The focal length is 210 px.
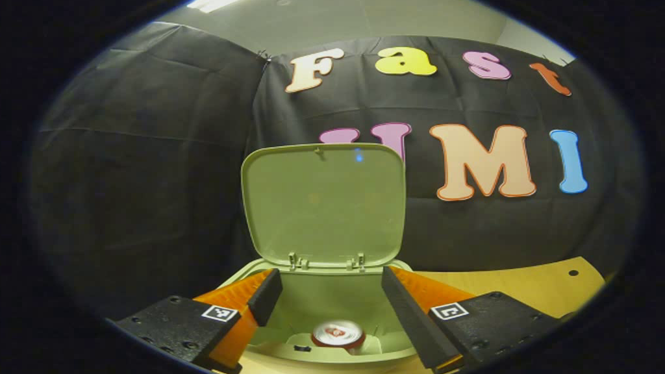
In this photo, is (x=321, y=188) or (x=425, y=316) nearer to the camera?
(x=425, y=316)

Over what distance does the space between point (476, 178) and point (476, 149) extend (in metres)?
0.101

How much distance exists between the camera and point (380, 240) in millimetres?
237

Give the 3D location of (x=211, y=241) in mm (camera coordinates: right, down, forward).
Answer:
(-440, 221, 625)

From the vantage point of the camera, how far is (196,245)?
56.2 centimetres

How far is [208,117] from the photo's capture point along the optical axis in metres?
0.619

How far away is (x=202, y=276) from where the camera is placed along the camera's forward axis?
1.849 ft

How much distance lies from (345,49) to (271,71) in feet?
1.332

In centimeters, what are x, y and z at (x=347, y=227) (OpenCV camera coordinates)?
(1.8, 5.5, 23.8)

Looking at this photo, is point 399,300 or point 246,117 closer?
point 399,300

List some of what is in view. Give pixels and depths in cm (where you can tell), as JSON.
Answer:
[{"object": "pop can", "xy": [338, 334]}, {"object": "garbage bin", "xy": [334, 291], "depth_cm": 25.1}]

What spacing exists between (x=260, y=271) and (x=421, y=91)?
711 mm

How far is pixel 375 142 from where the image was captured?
0.640 metres

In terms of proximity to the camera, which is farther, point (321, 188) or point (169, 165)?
point (169, 165)

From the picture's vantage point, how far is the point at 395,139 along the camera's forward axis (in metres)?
0.608

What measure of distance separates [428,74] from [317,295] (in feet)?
2.585

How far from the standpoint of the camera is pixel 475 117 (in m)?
0.505

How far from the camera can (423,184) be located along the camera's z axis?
58.8 cm
